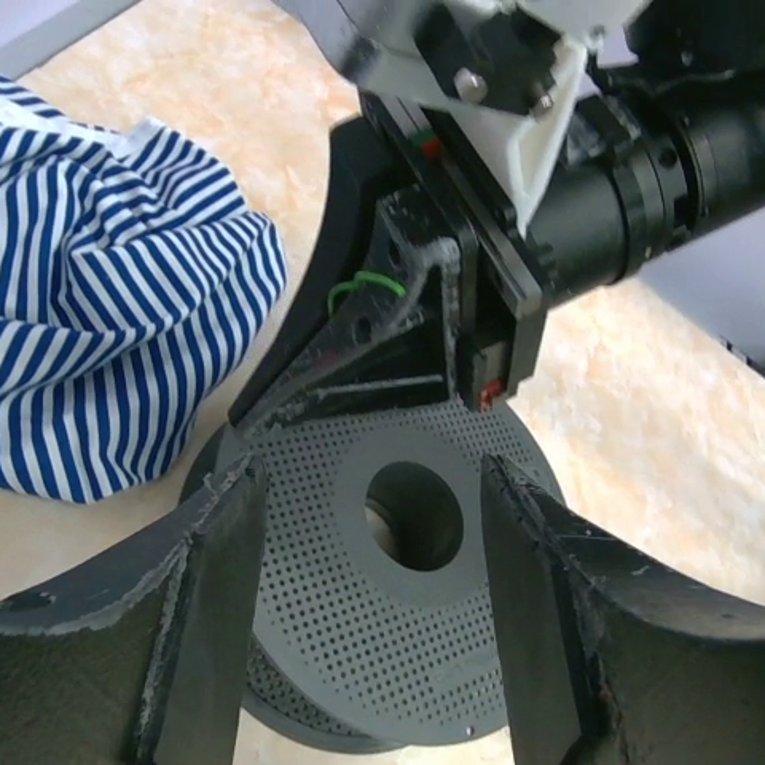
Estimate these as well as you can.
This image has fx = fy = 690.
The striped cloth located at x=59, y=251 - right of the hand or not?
Nope
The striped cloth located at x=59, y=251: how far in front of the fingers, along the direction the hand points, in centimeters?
Around 18.8 centimeters
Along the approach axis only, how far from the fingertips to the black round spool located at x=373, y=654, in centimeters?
Around 1.7 centimeters
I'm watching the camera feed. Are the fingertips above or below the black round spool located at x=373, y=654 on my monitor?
Above
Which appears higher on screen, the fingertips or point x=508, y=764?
The fingertips
